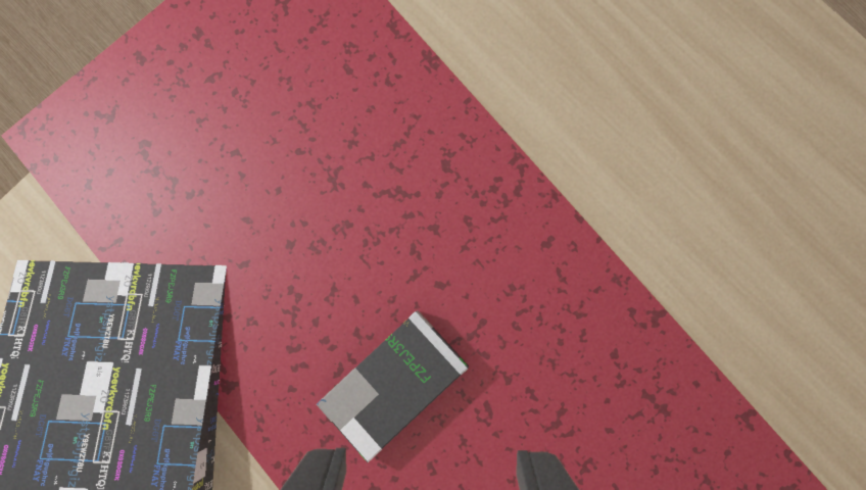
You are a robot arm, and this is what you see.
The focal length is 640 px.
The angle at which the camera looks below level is 84°.
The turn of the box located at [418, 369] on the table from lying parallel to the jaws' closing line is 44°.
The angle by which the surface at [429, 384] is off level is 0°.
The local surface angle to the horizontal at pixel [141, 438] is 13°.
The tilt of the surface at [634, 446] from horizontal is 0°.
